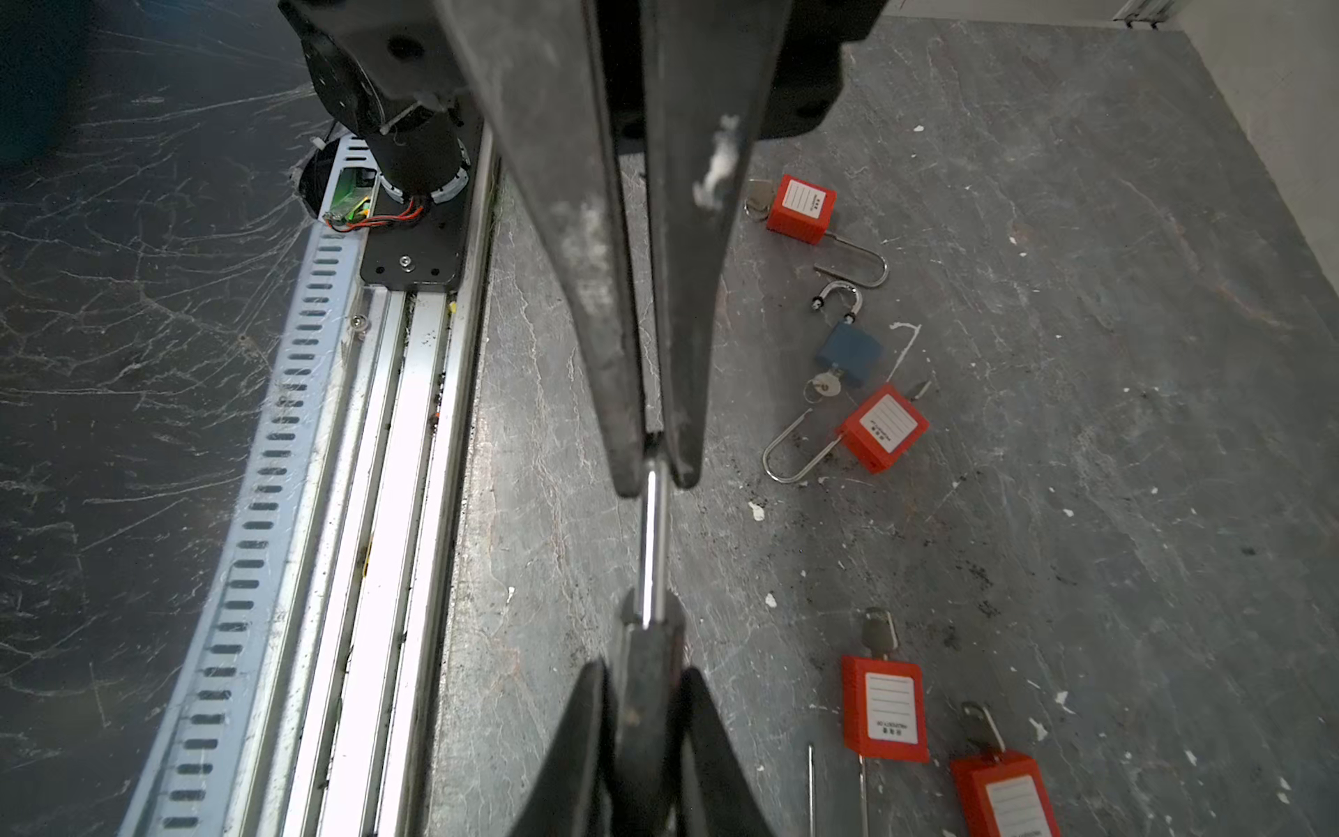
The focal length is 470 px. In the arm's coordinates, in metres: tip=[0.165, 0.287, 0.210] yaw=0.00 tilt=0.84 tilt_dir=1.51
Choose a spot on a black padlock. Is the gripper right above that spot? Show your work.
Black padlock: at (646, 688)
Spot straight below the gripper: (610, 638)
Error right in the image ≈ 0.000 m
Error up in the image ≈ 0.002 m
Image right, in the arm's axes = (cos(yaw), sin(yaw)) = (cos(0.00), sin(0.00)) = (1.000, 0.000)
Image up, in the arm's axes = (-sin(yaw), cos(yaw)) = (0.000, 1.000)
Move = error right × image right + error up × image up = 0.000 × (1.000, 0.000) + 0.002 × (0.000, 1.000) = (0.000, 0.002) m
New position = tip + move = (0.165, 0.287) + (0.000, 0.002) = (0.165, 0.289) m
Distance to move = √(0.000² + 0.002²) = 0.002 m
Lined up (within 0.02 m)? 0.002 < 0.02, so yes
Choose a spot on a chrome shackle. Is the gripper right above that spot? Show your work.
Chrome shackle: at (653, 535)
Spot straight below the gripper: (610, 638)
Error right in the image ≈ 0.001 m
Error up in the image ≈ 0.024 m
Image right, in the arm's axes = (cos(yaw), sin(yaw)) = (cos(0.00), sin(0.00)) = (1.000, 0.000)
Image up, in the arm's axes = (-sin(yaw), cos(yaw)) = (0.000, 1.000)
Move = error right × image right + error up × image up = 0.001 × (1.000, 0.000) + 0.024 × (0.000, 1.000) = (0.001, 0.024) m
New position = tip + move = (0.165, 0.287) + (0.001, 0.024) = (0.166, 0.311) m
Distance to move = √(0.001² + 0.024²) = 0.024 m
Lined up (within 0.02 m)? 0.024 ≥ 0.02, so no
